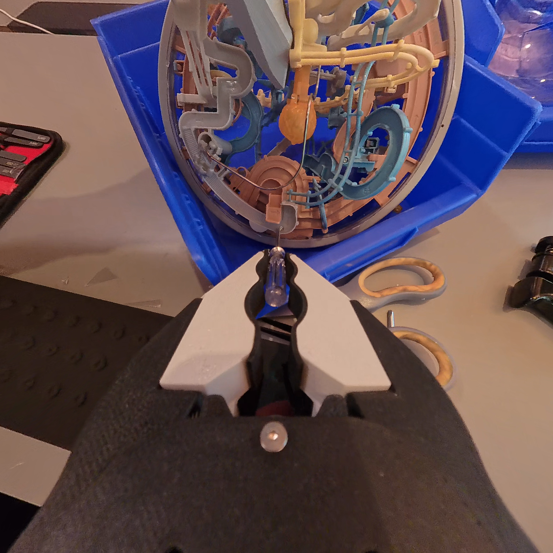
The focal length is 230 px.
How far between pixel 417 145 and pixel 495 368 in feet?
0.583

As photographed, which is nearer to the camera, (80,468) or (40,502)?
(80,468)

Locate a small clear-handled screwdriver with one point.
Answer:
[276, 287]

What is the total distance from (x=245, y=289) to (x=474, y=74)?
209mm

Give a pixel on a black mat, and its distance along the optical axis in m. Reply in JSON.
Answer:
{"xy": [75, 344], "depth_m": 0.179}

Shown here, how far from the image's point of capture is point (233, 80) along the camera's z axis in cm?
13.8

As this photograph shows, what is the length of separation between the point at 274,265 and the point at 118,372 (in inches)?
5.57

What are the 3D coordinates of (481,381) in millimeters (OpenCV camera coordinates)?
(151, 77, 171)

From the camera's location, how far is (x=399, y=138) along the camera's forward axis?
0.136 m

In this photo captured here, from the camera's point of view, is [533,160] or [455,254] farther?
[533,160]

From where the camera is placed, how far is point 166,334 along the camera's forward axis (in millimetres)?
78

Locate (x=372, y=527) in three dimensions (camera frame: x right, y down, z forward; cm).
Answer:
(1.6, 4.2, 3.8)

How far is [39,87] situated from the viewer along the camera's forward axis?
13.87 inches

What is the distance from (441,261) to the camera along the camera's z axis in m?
0.209

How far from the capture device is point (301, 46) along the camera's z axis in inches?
4.47

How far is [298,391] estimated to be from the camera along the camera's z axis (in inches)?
6.28

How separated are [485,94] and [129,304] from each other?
0.316 m

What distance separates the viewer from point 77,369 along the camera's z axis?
17.0 centimetres

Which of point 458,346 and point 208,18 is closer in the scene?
point 208,18
